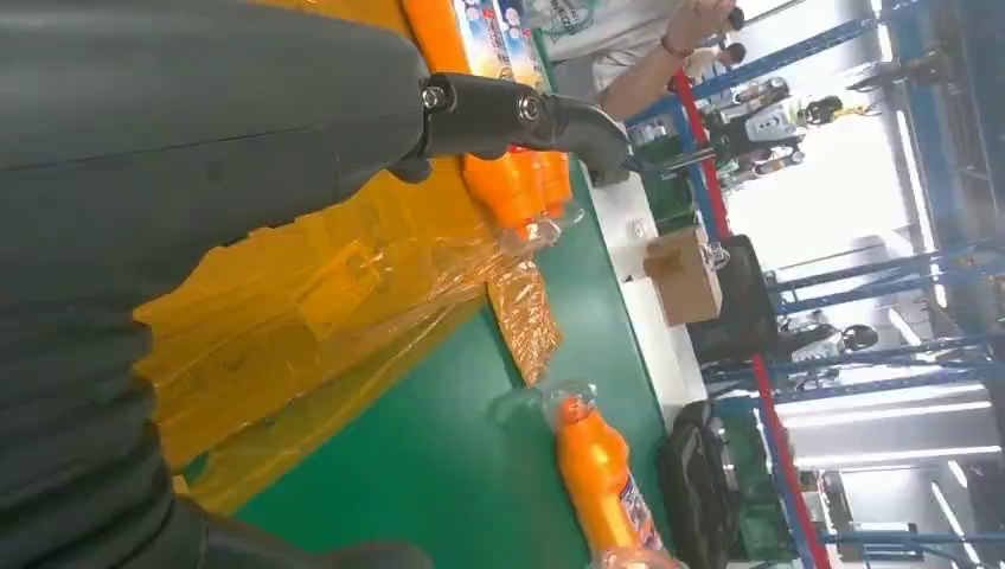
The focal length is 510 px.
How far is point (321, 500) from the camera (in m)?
0.28
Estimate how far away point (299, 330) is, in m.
0.29
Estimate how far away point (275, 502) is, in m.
0.26
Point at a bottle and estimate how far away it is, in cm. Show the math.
Location: (612, 510)
Edges: (566, 484), (628, 462)
Size in pixels = sqrt((628 - 566)**2 + (484 - 462)**2) = 66 px
Real size ~ 6.9 cm
Depth = focal length * real size / size in pixels = 510 * 6.9 / 66 = 53.3 cm
